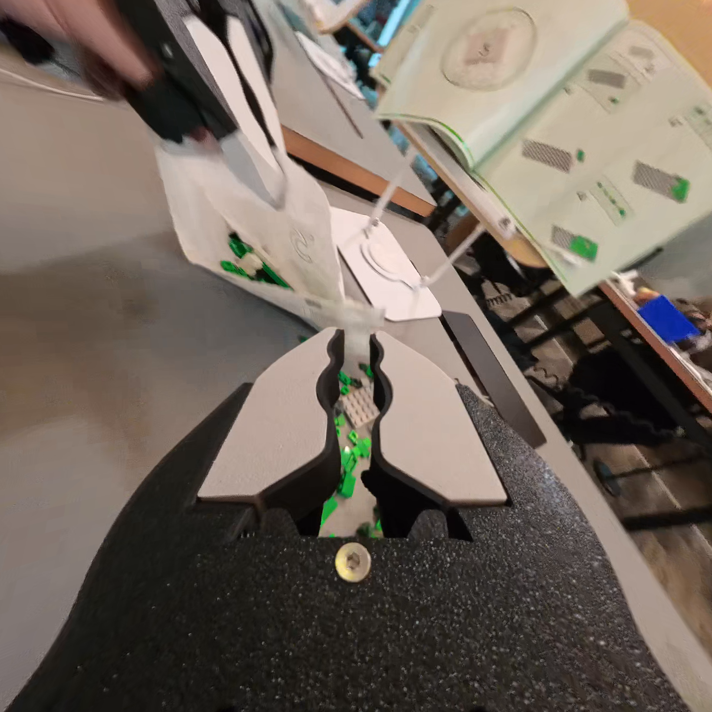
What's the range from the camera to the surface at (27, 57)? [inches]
Depth: 6.0 in.
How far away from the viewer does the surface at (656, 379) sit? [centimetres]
Roughly 121.0 cm from the viewpoint.
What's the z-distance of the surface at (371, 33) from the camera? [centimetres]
Its depth is about 427.0 cm.
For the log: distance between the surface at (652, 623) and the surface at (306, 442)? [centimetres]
That's roughly 56.1 cm.
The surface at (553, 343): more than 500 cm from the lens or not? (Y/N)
N
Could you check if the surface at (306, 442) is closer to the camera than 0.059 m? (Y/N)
N
